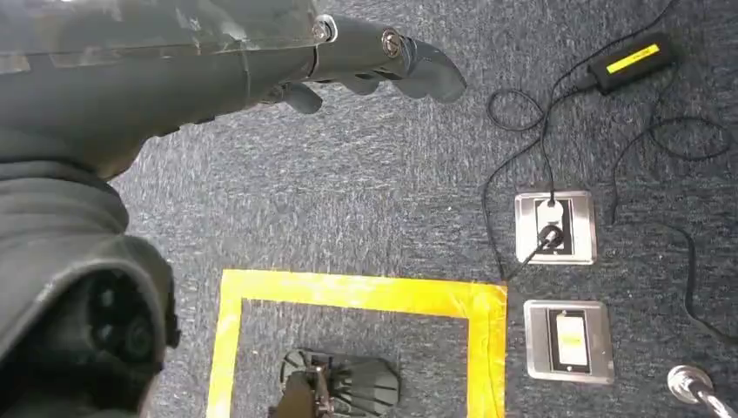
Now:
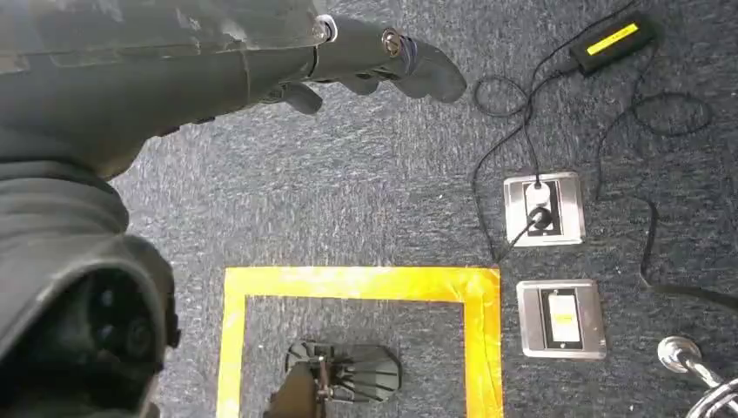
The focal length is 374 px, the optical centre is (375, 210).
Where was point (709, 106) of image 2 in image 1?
[729, 132]
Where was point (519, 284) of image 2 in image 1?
[526, 302]
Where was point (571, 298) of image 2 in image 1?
[580, 320]
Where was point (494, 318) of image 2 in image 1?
[500, 336]
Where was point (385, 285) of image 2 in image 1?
[388, 296]
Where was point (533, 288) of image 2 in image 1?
[540, 308]
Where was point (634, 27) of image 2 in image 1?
[655, 48]
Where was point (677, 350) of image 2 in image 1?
[688, 380]
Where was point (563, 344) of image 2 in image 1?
[570, 367]
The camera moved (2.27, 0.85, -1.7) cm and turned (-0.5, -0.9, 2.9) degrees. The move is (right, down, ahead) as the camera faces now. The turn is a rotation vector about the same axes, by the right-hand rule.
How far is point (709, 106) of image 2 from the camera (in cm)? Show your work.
Same point in image 1: (729, 132)
Lens distortion: small
With the camera's turn undone = (729, 132) rotated by (0.5, 0.9, -2.9) degrees = (736, 109)
Shift in x = 736 - 709 = 27 px
Pixels from centre = 736 - 375 = 361 px
Depth = (focal length * move right - pixels from centre * move ahead) / shift = (374 * 2.27 - 361 * (-1.7)) / 27 = (848.98 - (-613.7)) / 27 = 1462.68 / 27 = 54.2 cm
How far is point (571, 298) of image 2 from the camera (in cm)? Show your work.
Same point in image 1: (580, 320)
Lens distortion: small
With the camera's turn undone = (580, 320) rotated by (0.5, 0.9, -2.9) degrees = (592, 307)
Shift in x = 592 - 571 = 21 px
Pixels from centre = 592 - 375 = 217 px
Depth = (focal length * move right - pixels from centre * move ahead) / shift = (374 * 2.27 - 217 * (-1.7)) / 21 = (848.98 - (-368.9)) / 21 = 1217.88 / 21 = 58.0 cm
